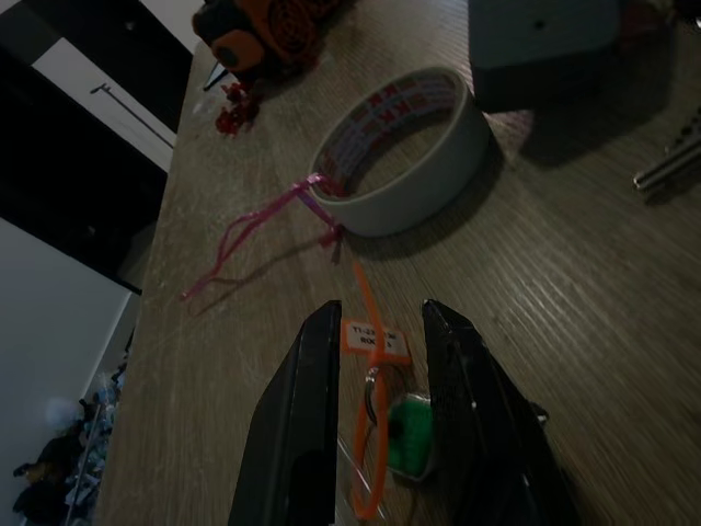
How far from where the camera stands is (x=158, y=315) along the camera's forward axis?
30.4 centimetres

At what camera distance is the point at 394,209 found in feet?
0.59

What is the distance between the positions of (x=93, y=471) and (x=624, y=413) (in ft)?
5.36

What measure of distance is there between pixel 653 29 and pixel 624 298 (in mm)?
113

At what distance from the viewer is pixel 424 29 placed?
0.955 ft

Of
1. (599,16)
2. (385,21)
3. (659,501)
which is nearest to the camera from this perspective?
(659,501)

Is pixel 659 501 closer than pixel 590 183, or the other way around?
pixel 659 501

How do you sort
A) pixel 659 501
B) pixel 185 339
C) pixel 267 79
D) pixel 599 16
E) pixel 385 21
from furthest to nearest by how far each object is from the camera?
pixel 267 79 > pixel 385 21 > pixel 185 339 > pixel 599 16 > pixel 659 501

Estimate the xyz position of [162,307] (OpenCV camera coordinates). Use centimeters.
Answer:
(-13.2, 2.9, 30.7)

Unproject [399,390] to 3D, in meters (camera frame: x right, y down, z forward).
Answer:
(0.015, 0.040, 0.140)

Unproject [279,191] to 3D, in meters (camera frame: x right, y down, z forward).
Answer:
(-0.047, -0.049, 0.291)

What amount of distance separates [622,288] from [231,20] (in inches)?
15.57

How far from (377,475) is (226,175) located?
30.4cm

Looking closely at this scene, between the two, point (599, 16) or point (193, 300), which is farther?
point (193, 300)

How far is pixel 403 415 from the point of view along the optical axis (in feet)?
0.43

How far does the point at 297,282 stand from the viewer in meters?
0.22

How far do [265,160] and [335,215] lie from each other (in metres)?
0.16

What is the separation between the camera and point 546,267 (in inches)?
5.45

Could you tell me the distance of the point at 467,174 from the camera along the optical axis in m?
0.18

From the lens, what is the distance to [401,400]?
13.5cm

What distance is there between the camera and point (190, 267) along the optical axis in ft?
1.03

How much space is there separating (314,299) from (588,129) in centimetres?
13.0

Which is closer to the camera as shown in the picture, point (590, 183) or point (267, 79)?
point (590, 183)
